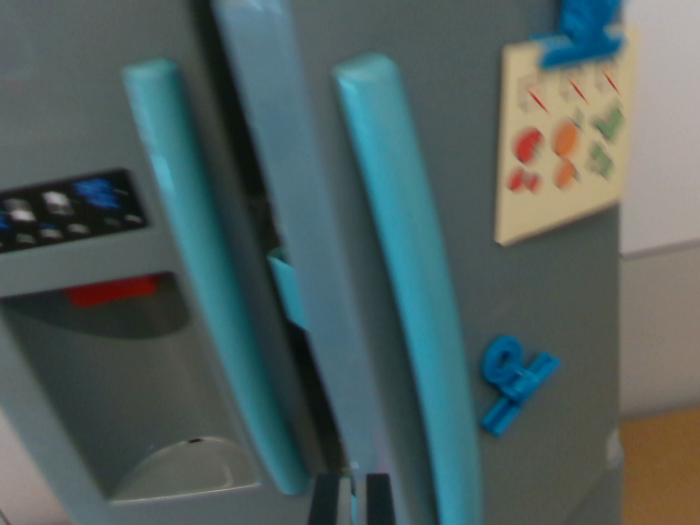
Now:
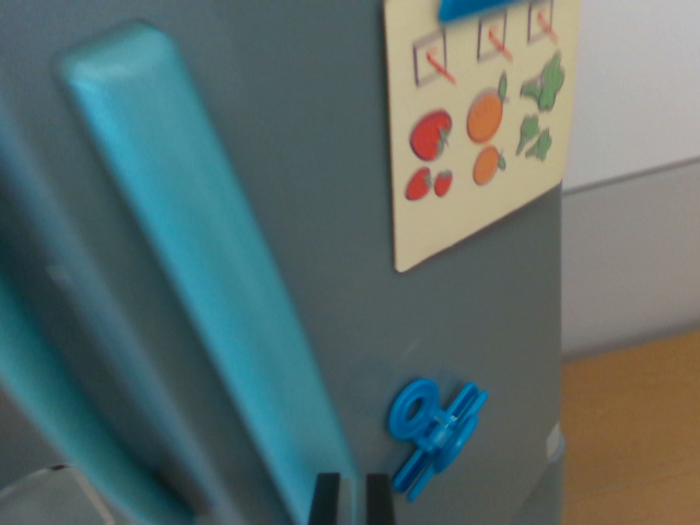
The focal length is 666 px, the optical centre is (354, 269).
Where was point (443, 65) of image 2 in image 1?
[537, 96]
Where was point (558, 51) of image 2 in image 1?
[617, 99]
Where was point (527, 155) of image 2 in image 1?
[596, 174]
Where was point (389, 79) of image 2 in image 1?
[502, 102]
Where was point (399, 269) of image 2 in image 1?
[498, 241]
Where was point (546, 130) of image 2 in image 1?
[610, 158]
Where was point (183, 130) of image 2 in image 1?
[392, 106]
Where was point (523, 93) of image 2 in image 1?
[592, 126]
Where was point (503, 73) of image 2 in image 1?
[577, 109]
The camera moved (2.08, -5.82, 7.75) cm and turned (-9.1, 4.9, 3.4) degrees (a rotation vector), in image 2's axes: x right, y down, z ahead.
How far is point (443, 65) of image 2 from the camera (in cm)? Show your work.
Same point in image 1: (537, 96)
Lens distortion: small
Corrected for the turn = (537, 96) rotated by (9.1, -4.9, -3.4) degrees = (471, -28)
Shift in y = -28 - 65 = -93 px
Pixels from centre = -28 - 269 = -297 px
Depth = (focal length * move down - pixels from centre * move ahead) / shift = (666 * (-5.82) - (-297) * 7.75) / (-93) = (-3876.12 - (-2301.75)) / (-93) = -1574.37 / (-93) = 16.9 cm
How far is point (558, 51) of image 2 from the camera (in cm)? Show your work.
Same point in image 1: (617, 99)
Lens distortion: small
Corrected for the turn = (617, 99) rotated by (9.1, -4.9, -3.4) degrees = (552, -27)
Shift in y = -27 - 51 = -78 px
Pixels from centre = -27 - 269 = -296 px
Depth = (focal length * move down - pixels from centre * move ahead) / shift = (666 * (-5.82) - (-296) * 7.75) / (-78) = (-3876.12 - (-2294)) / (-78) = -1582.12 / (-78) = 20.3 cm
